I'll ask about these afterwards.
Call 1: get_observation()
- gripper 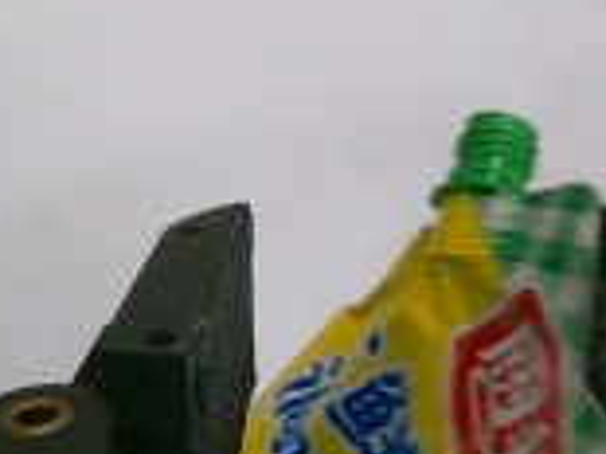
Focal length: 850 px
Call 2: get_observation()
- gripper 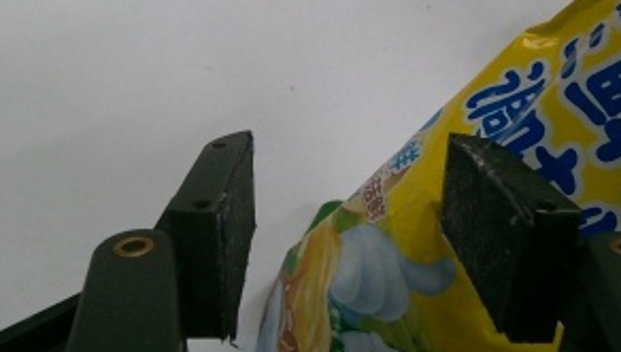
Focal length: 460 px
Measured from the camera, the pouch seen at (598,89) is 9 cm away.
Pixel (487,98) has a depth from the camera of 12 cm.
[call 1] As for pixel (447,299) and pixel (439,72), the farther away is pixel (439,72).
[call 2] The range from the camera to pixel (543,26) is 12 cm.
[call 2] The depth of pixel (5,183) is 17 cm.
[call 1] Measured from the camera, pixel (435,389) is 16 cm away.
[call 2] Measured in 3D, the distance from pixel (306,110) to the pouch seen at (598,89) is 16 cm.
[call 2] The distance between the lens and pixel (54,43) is 20 cm.
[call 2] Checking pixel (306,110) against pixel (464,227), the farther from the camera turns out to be pixel (306,110).
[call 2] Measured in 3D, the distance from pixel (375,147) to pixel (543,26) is 13 cm.
